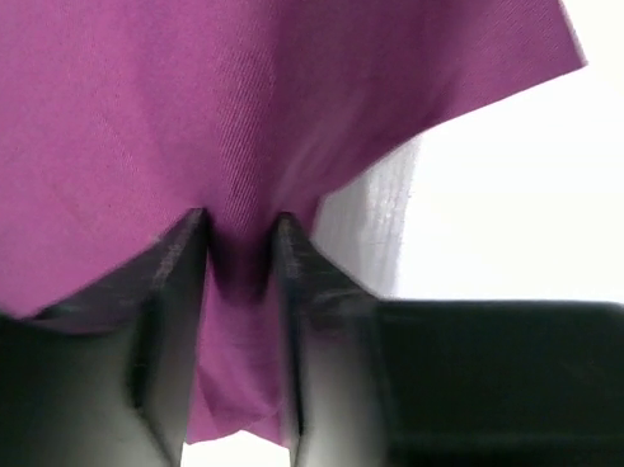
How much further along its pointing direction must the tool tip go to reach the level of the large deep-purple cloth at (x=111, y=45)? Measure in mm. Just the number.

42

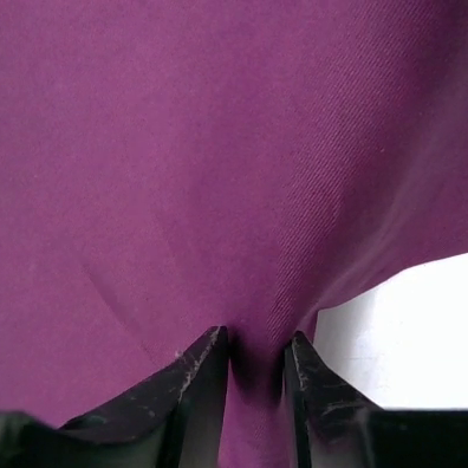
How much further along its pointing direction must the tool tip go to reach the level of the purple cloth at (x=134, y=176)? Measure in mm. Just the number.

45

